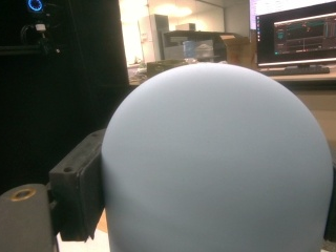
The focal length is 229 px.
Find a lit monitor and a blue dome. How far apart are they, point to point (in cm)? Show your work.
Lit monitor: at (308, 32), depth ≈ 146.8 cm
Blue dome: at (216, 157), depth ≈ 6.4 cm
Gap across the image ≈ 103.5 cm
Depth gap = 146.8 − 6.4 = 140.4 cm
Distance = √(gap across the image² + depth gap²) = √(103.5² + 140.4²) = 174.4 cm
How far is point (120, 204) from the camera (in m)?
0.074
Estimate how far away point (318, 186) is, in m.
0.068
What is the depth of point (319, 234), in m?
0.073
